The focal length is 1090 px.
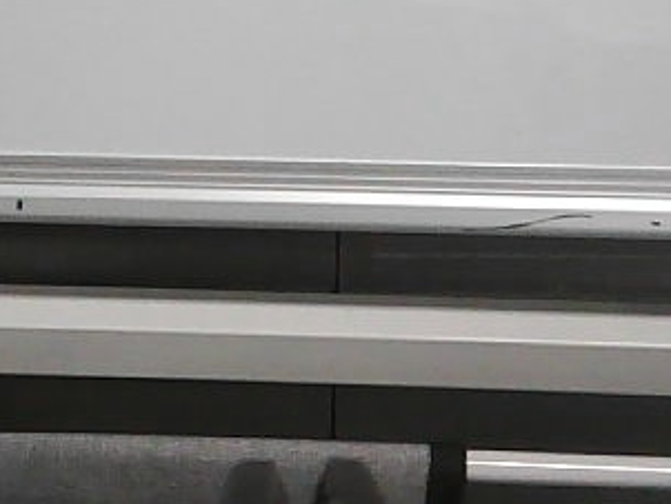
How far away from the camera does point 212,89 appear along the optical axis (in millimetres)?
267

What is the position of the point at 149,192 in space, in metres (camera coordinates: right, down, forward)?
(-0.048, -0.016, 0.282)

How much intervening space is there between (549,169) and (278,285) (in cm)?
8.5

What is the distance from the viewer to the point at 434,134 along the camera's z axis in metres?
0.27

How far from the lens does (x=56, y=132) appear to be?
0.903 feet

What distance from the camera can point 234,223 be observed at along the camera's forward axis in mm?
286

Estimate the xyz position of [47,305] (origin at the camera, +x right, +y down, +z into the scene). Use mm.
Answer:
(-83, 15, 312)

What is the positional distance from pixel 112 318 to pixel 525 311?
4.63 inches

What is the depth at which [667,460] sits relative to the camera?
0.35 m

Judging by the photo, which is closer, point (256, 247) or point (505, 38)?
point (505, 38)

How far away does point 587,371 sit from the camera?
31.2 centimetres

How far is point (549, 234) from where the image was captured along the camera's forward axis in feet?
0.94

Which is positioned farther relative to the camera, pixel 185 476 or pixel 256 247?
pixel 185 476

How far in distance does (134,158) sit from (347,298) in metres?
0.08

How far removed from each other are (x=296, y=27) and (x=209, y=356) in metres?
0.10

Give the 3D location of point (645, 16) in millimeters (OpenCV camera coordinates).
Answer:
(71, -54, 254)

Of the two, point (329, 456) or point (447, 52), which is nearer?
point (447, 52)

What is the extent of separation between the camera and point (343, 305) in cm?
31.4

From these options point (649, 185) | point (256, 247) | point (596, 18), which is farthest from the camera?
point (256, 247)

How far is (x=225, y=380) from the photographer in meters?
0.33

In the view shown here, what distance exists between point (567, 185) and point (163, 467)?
156mm

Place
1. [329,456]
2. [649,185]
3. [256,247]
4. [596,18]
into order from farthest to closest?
[329,456] → [256,247] → [649,185] → [596,18]

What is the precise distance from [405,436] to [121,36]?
0.517ft
